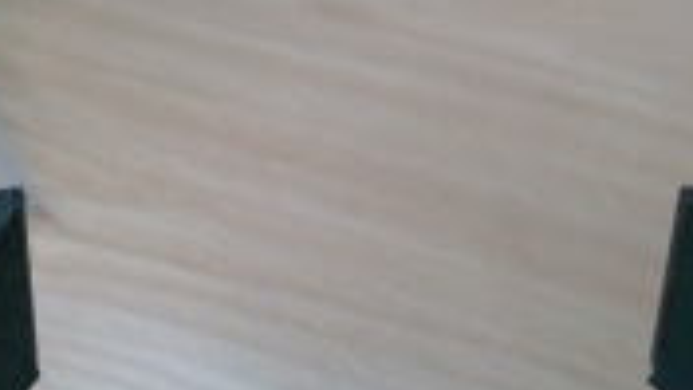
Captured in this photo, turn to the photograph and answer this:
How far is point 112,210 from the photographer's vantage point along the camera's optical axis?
0.219 metres

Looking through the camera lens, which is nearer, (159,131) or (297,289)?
(297,289)

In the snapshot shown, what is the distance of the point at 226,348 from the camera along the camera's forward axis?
18.7 centimetres

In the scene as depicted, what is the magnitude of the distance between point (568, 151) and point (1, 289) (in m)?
0.156

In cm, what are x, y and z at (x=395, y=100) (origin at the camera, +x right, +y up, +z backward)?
(1.3, 2.6, -23.3)

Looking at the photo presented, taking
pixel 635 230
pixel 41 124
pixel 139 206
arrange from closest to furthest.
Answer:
pixel 635 230, pixel 139 206, pixel 41 124

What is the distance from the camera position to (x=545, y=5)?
25.1cm

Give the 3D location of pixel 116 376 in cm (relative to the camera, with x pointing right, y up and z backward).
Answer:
(-5.1, -4.0, -18.6)

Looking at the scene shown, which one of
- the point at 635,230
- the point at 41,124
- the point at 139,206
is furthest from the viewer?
the point at 41,124

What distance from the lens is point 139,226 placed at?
215 millimetres

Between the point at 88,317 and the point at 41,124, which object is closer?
the point at 88,317

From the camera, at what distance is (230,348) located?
0.615ft

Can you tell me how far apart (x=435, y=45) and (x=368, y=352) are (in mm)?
100

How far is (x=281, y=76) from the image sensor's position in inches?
9.68

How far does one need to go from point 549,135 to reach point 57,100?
0.143 m

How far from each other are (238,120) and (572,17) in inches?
3.88

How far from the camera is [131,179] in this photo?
8.91 inches

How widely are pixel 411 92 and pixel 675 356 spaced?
14.3cm

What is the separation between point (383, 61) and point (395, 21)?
1.8cm

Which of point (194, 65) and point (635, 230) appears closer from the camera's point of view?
point (635, 230)

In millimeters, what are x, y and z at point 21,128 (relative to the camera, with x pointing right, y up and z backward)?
(-97, 20, -247)

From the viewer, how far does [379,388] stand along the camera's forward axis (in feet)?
0.581

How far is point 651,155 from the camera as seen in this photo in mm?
209
